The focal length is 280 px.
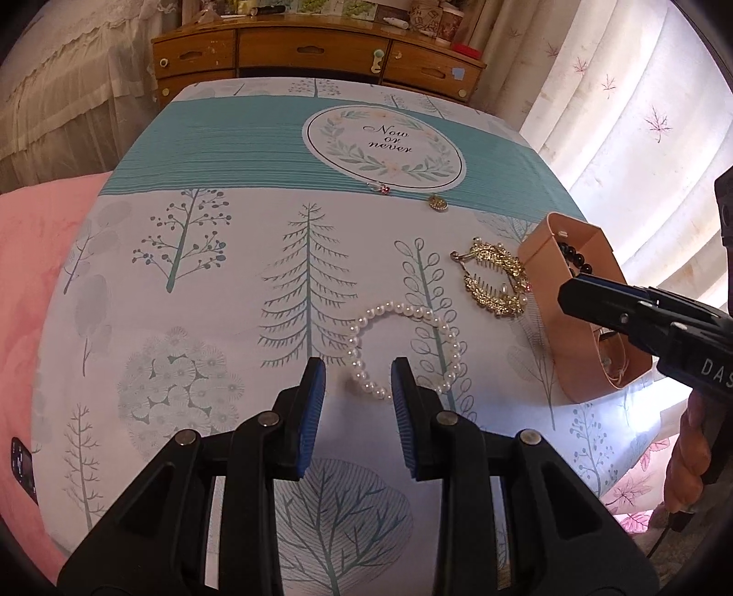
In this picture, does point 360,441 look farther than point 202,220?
No

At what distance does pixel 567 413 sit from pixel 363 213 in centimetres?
24.4

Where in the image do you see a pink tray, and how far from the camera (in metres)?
[548, 284], 0.203 metres

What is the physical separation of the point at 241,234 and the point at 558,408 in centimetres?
28.6

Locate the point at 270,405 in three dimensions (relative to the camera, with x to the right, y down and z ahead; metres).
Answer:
(-0.049, 0.065, 0.143)

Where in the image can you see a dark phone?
[23, 468]

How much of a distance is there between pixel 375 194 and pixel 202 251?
0.15 metres

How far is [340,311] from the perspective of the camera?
0.592 ft

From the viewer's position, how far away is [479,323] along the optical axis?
19.6cm

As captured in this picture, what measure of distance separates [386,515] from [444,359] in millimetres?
107

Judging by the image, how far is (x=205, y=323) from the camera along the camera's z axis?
0.518 feet

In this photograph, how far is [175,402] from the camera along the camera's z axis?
13.0 cm

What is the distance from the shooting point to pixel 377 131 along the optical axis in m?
0.31

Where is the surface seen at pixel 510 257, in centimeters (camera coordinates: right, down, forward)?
(13.9, -2.8, 23.1)

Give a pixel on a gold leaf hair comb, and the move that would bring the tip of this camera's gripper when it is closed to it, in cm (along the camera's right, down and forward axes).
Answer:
(494, 278), offset (11.6, -4.4, 9.1)

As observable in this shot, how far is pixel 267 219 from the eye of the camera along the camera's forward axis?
0.684 feet

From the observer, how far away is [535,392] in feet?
0.57

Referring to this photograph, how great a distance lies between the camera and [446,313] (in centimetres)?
19.5

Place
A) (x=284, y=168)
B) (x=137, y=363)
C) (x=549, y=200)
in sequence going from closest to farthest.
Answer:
(x=137, y=363)
(x=284, y=168)
(x=549, y=200)

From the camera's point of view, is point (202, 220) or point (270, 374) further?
point (202, 220)

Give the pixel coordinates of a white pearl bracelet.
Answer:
(403, 351)
